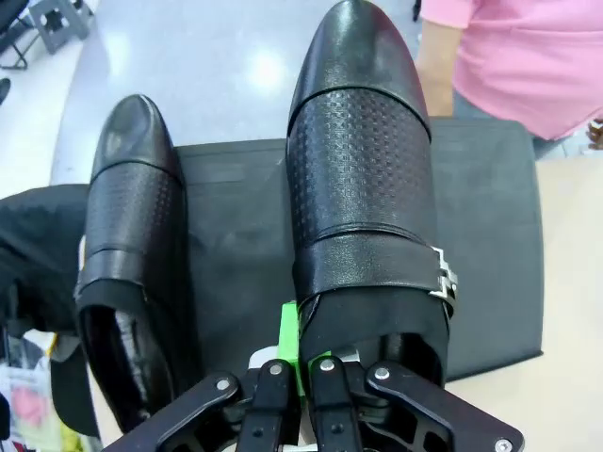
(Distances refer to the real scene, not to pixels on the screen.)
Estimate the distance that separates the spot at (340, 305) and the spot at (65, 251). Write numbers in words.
twenty-six inches

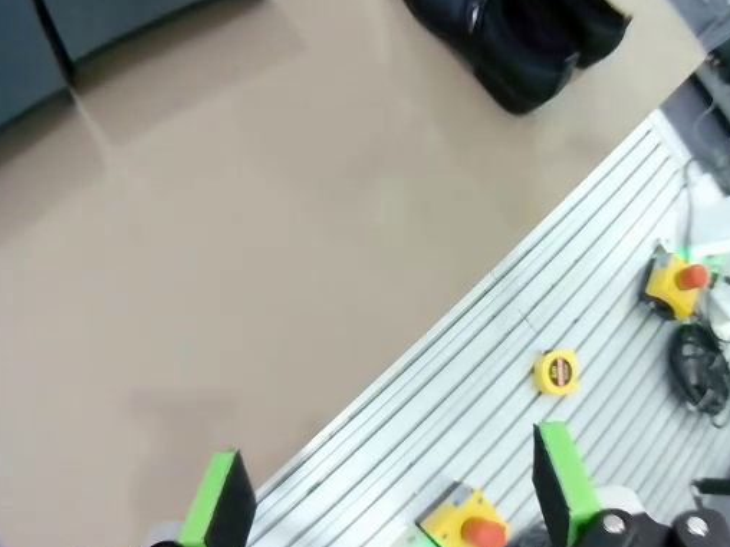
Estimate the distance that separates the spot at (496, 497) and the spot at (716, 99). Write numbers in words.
ninety-seven inches

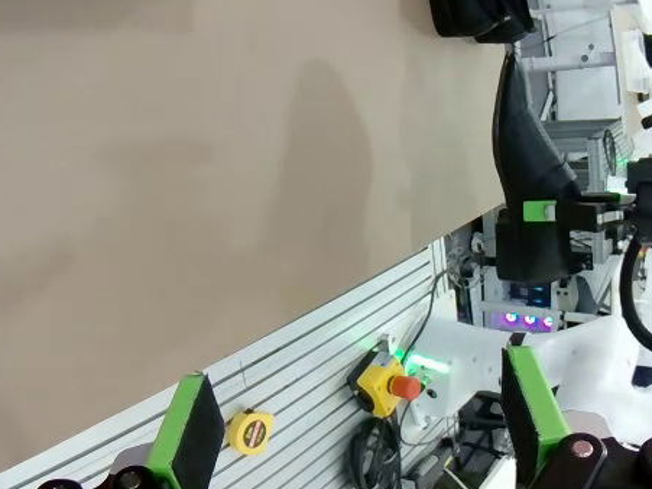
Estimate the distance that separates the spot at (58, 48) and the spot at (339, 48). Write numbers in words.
thirteen inches

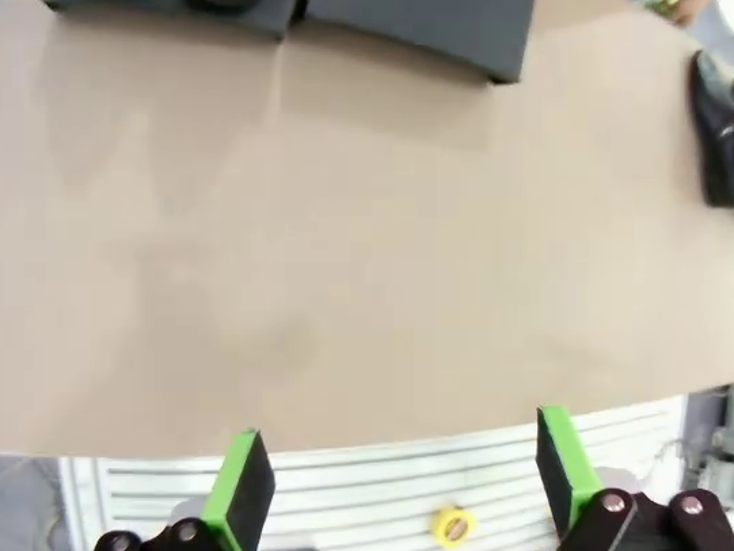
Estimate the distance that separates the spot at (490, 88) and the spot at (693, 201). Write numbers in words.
fifteen inches

